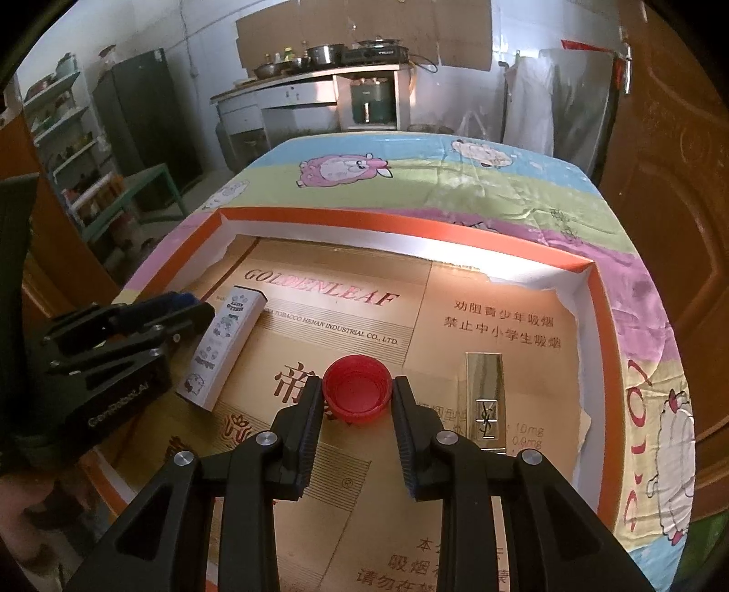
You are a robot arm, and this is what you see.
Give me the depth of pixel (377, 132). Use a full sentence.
Seen from the camera, pixel (377, 132) lies at a depth of 41.0 centimeters.
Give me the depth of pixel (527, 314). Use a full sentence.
Seen from the camera, pixel (527, 314) lies at a depth of 15.0 centimeters.
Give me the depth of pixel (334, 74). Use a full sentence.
Seen from the camera, pixel (334, 74) lies at a depth of 105.2 centimeters.
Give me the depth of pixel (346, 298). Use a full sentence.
Seen from the camera, pixel (346, 298) lies at a depth of 17.3 centimeters.
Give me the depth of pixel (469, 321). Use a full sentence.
Seen from the camera, pixel (469, 321) lies at a depth of 15.3 centimeters.
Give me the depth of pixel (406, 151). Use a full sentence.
Seen from the camera, pixel (406, 151) lies at a depth of 33.1 centimeters.
